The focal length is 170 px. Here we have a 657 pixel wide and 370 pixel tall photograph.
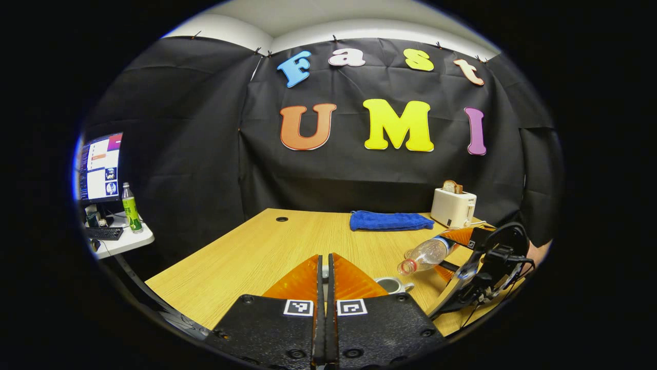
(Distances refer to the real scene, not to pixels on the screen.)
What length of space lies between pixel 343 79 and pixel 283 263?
0.966 meters

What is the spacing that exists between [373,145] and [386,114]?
18.8cm

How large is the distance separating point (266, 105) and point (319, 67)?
1.370 ft

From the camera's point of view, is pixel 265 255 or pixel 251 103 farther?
pixel 251 103

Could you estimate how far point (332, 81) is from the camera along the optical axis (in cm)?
72.4

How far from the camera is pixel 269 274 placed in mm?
299

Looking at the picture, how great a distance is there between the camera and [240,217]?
829mm

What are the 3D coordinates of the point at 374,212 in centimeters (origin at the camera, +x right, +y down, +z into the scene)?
(22.1, 12.3, 73.5)

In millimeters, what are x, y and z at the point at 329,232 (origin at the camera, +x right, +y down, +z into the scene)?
(8, 168, 550)

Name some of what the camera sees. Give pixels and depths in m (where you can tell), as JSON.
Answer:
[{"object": "white teapot", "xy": [392, 283]}, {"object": "side table", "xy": [120, 241]}, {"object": "folded blue towel", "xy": [390, 221], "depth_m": 0.572}, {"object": "green bottle", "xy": [131, 208]}, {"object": "white toaster", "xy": [453, 207], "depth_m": 0.475}]

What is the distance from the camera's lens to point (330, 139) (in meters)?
0.742

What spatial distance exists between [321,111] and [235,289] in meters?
0.866

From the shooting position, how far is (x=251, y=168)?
835mm

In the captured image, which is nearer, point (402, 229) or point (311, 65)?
point (402, 229)

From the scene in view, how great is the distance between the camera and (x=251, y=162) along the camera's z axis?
32.67 inches

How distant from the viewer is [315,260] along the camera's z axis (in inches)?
5.19

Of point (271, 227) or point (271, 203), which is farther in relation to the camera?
point (271, 203)

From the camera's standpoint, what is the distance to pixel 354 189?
0.729 m
